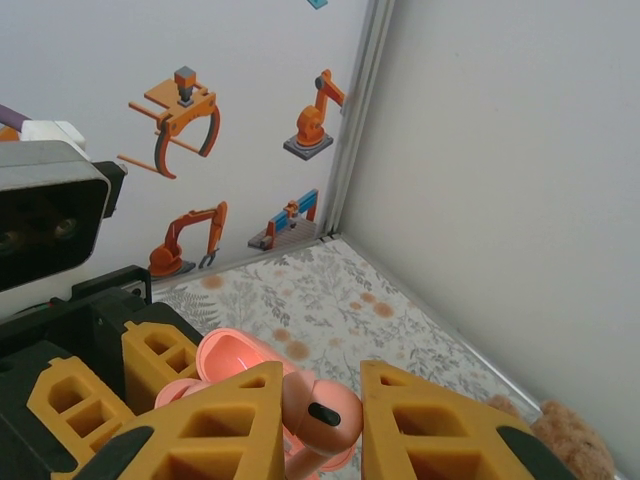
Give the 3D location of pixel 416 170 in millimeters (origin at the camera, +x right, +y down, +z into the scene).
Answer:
(193, -138, 794)

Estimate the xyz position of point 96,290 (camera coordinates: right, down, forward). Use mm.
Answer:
(-101, 23, 175)

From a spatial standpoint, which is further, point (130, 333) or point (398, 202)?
point (398, 202)

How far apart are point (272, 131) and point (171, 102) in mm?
200

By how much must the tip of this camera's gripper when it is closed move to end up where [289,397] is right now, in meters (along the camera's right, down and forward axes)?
(-0.007, -0.002, -0.014)

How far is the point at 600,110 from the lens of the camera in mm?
522

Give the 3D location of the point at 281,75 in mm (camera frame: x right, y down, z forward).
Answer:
(-70, -290, 696)

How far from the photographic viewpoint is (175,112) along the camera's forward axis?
623mm

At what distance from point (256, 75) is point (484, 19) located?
379 millimetres

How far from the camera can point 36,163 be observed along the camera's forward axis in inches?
4.69

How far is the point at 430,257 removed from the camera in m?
0.811

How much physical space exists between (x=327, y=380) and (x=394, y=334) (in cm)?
65.4

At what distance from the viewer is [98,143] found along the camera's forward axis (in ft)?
1.910

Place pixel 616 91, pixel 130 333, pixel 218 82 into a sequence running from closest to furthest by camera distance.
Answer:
pixel 130 333 < pixel 616 91 < pixel 218 82

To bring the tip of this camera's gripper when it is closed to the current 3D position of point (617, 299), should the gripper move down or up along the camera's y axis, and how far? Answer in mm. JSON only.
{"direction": "down", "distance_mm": 51}

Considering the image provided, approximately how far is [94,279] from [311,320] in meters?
0.552

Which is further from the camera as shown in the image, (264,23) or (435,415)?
(264,23)

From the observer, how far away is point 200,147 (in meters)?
0.684

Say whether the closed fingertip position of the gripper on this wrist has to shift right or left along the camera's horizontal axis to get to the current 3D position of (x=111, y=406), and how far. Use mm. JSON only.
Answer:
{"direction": "left", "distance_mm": 67}

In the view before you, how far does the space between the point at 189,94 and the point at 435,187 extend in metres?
0.472

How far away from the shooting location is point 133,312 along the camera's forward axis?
0.528ft

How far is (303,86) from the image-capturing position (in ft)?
2.410

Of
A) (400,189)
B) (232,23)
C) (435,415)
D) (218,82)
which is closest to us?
(435,415)

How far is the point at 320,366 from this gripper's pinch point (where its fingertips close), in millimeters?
563

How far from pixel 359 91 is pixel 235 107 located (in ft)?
0.875

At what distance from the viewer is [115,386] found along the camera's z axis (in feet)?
0.539

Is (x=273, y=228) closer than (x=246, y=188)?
No
